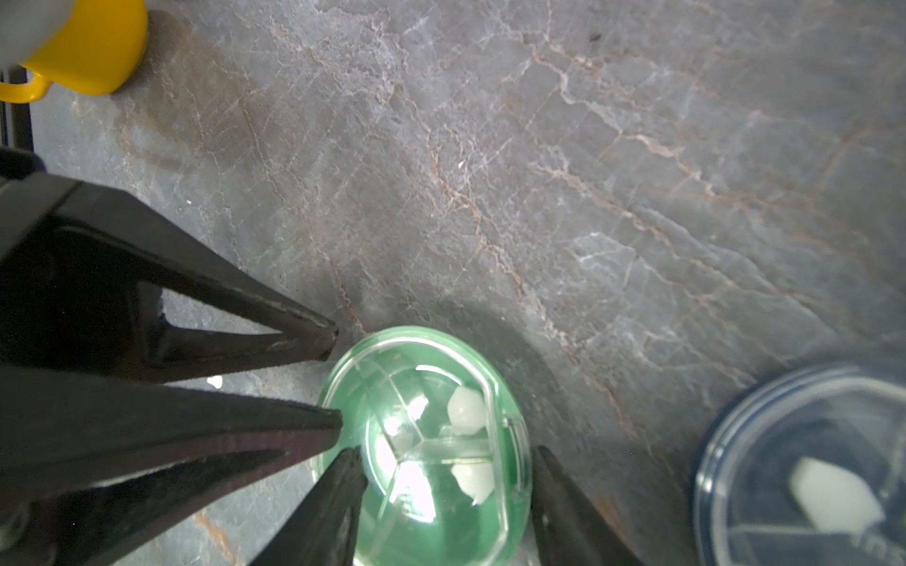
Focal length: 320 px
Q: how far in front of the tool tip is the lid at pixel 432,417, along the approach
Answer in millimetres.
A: Still 14 millimetres.
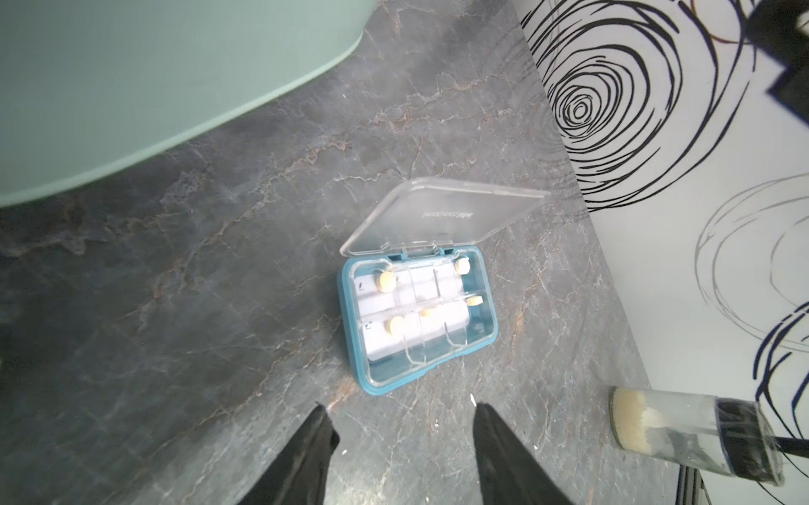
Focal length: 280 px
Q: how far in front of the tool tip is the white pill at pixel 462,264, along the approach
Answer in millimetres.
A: Still 108 millimetres.
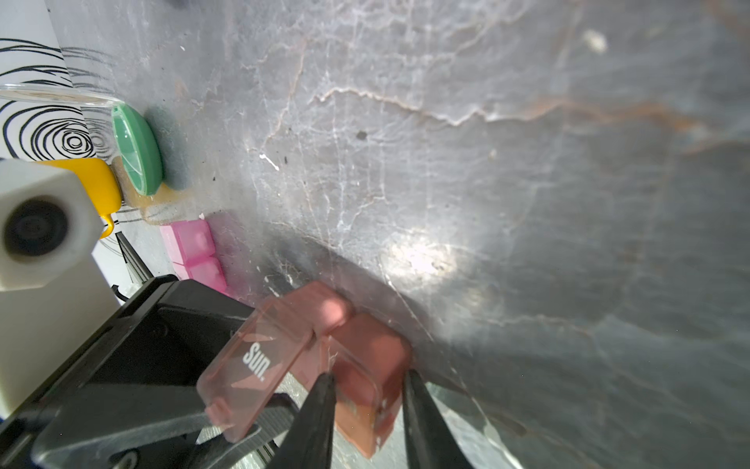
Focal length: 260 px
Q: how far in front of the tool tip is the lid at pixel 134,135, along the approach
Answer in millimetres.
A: Still 152 millimetres.
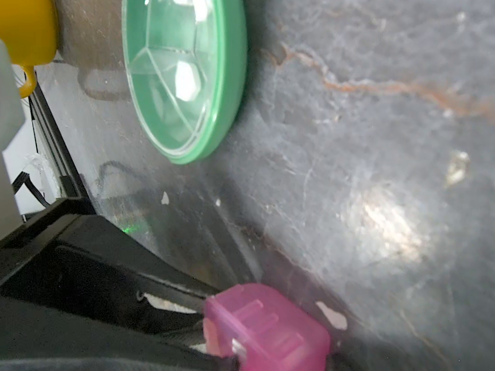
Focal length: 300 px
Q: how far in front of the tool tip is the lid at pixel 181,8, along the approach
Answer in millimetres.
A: Still 58 millimetres.
